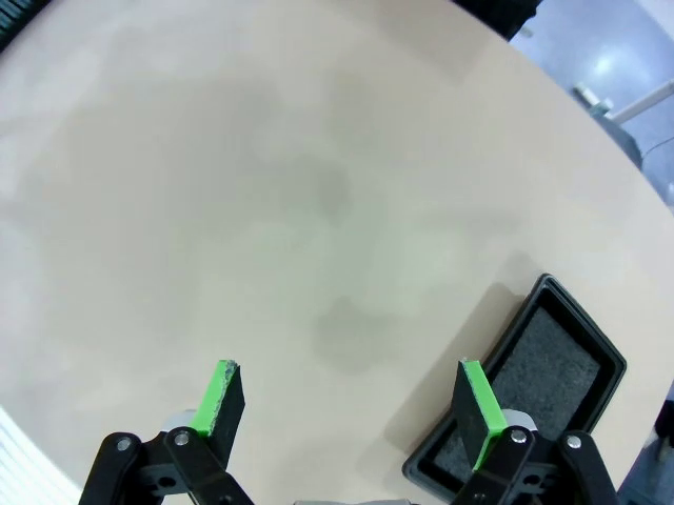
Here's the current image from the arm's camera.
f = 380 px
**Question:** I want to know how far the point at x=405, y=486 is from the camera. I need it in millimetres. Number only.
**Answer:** 269

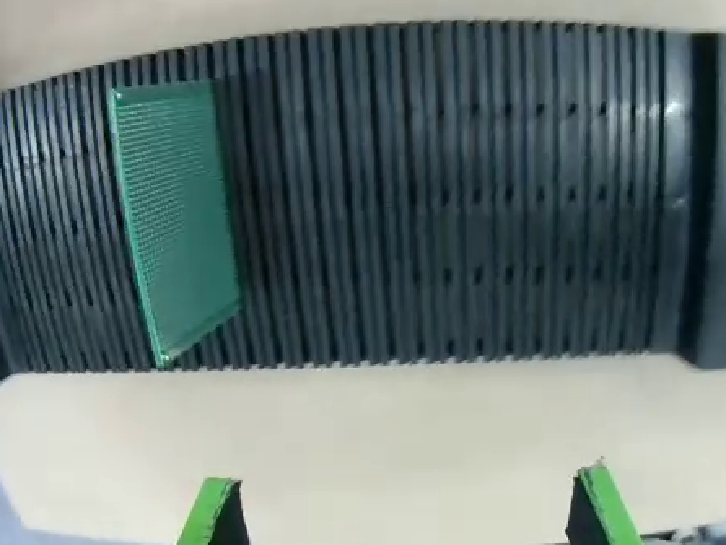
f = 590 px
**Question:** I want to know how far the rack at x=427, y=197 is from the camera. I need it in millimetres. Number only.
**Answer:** 288

